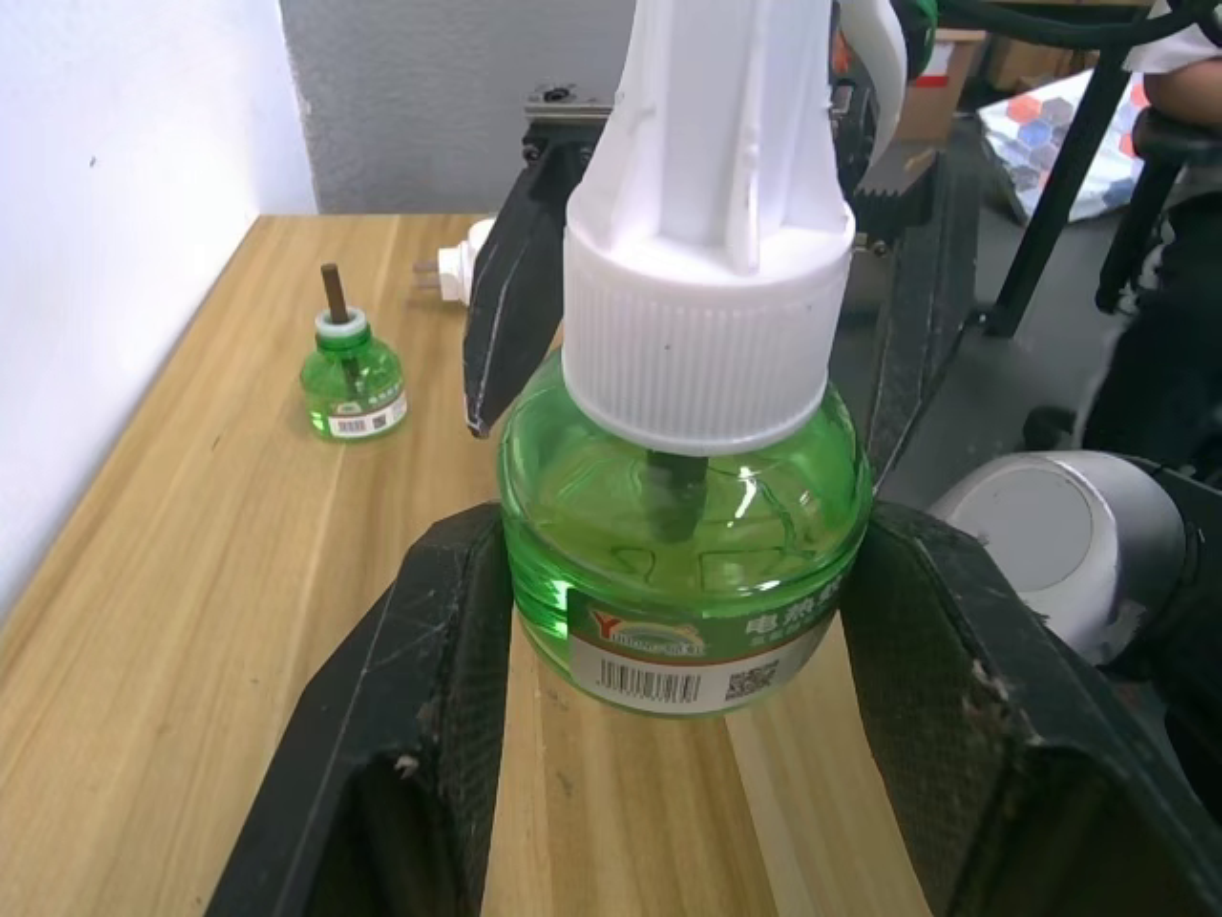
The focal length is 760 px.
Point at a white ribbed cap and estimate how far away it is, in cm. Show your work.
Position in the image: (711, 220)
Endpoints: (568, 224), (854, 229)
Apparent size = √((854 − 568)² + (229 − 224)²) = 286 px
True size ≈ 2.5 cm
Distance = focal length × true size ÷ apparent size = 760 × 2.5 ÷ 286 = 6.6 cm
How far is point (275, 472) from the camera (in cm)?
30.9
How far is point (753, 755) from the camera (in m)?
0.216
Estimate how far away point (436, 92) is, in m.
0.630
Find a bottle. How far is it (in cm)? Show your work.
Position in the image: (354, 373)
Endpoints: (328, 265), (363, 438)
Apparent size = √((363 − 328)² + (438 − 265)²) = 177 px
True size ≈ 7.2 cm
Distance = focal length × true size ÷ apparent size = 760 × 7.2 ÷ 177 = 30.9 cm
